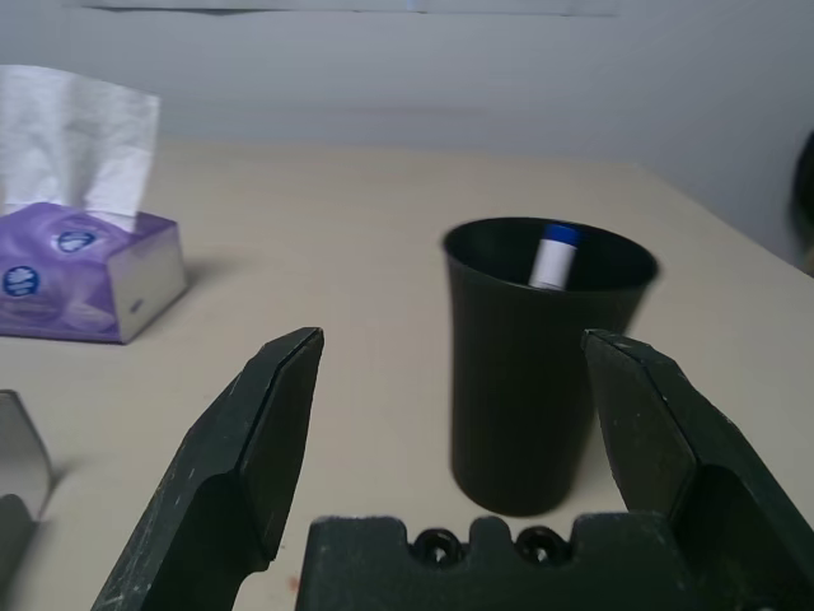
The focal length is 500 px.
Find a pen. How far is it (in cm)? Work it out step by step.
Position in the image: (553, 255)
Endpoints: (536, 252), (572, 262)
Span in the image = sqrt((572 - 536)**2 + (262 - 252)**2) = 37 px
True span ~ 1.6 cm
Depth = focal length * true span / span in the image = 500 * 1.6 / 37 = 21.6 cm
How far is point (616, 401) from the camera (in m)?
0.107
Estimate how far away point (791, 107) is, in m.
1.285
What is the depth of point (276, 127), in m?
1.421
